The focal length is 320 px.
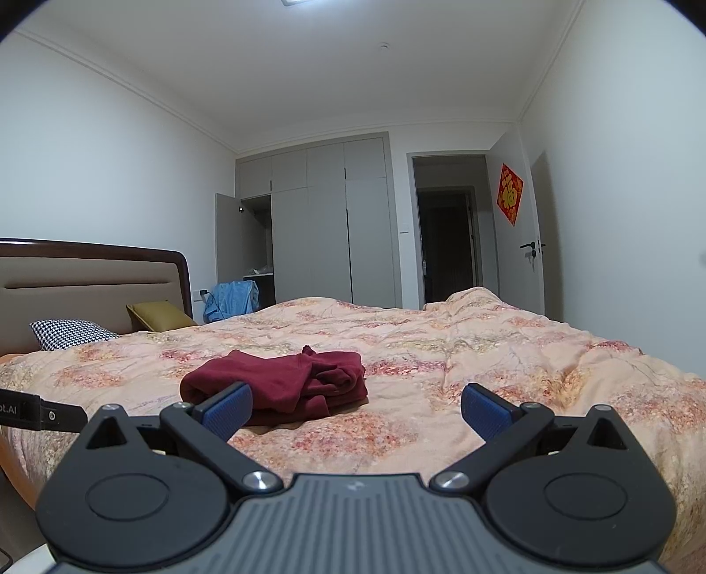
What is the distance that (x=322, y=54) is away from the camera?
6.878 ft

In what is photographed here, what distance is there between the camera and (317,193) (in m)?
3.265

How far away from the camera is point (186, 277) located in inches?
93.08

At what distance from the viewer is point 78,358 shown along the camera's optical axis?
2.325ft

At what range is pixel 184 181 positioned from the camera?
8.496 ft

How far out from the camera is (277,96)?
266.4cm

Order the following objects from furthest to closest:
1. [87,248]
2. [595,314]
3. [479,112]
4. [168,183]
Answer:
[479,112], [168,183], [595,314], [87,248]

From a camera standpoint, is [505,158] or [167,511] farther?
[505,158]

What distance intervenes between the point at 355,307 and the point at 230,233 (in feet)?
6.810

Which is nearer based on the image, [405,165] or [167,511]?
[167,511]

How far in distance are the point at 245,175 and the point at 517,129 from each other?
2897 mm

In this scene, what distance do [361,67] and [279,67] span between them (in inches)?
28.12

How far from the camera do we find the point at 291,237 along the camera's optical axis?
10.972 feet

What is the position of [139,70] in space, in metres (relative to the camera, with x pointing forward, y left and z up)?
(1.739, 1.828, 1.989)

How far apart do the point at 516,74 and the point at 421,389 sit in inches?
123.81

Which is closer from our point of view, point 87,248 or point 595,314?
point 87,248

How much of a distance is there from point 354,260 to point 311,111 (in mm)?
1693

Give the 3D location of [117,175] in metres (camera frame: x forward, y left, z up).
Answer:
(1.798, 1.769, 0.971)

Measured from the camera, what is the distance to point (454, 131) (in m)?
2.949

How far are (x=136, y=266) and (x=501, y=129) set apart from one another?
3.539 meters

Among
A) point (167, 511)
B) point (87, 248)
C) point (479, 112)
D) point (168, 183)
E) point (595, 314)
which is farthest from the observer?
point (479, 112)

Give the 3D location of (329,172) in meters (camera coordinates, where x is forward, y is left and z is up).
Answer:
(3.231, 0.283, 1.402)

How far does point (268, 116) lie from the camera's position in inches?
118.81
